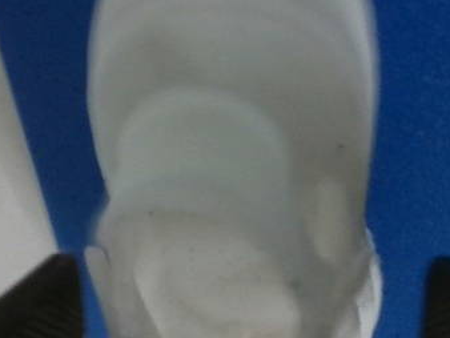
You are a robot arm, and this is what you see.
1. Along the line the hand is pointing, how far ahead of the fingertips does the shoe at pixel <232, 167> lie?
Something like 2.2 centimeters.
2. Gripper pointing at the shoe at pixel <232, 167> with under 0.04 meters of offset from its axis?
Yes
